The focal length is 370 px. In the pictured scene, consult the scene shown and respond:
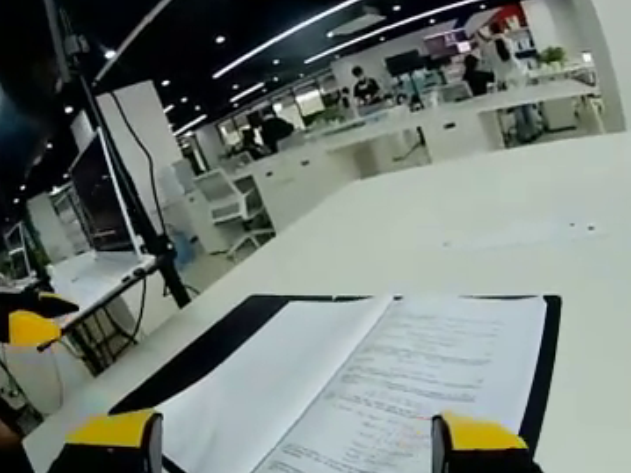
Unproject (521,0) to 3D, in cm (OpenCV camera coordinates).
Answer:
(391.5, -445.8, 516.0)

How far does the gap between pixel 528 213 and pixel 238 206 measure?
3.04m

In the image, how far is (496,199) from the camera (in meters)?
0.64

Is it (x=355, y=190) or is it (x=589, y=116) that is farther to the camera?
(x=589, y=116)

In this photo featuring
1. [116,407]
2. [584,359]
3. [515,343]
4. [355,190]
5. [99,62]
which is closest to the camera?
[584,359]

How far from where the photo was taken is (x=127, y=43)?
3292mm

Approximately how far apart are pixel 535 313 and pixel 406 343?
0.14 metres

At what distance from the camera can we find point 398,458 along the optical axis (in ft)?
0.75

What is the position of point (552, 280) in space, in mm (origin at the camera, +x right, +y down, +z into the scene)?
(270, 45, 358)

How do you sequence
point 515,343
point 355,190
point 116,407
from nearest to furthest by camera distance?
point 515,343, point 116,407, point 355,190

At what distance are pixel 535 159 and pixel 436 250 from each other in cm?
47.6

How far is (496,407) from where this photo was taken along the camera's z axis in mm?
237

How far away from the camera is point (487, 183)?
74.3cm

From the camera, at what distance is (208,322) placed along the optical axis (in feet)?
1.97

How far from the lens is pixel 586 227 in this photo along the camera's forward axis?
16.58 inches

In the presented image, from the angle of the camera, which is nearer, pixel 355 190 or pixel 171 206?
pixel 355 190

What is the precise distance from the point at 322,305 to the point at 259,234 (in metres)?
3.09

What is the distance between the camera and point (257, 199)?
3467 millimetres

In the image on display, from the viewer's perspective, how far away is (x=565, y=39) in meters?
4.94

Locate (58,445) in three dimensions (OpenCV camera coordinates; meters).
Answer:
(-0.354, 0.288, 0.364)

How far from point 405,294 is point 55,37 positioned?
0.59m

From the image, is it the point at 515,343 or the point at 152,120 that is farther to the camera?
the point at 152,120

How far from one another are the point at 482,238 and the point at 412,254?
0.11 metres
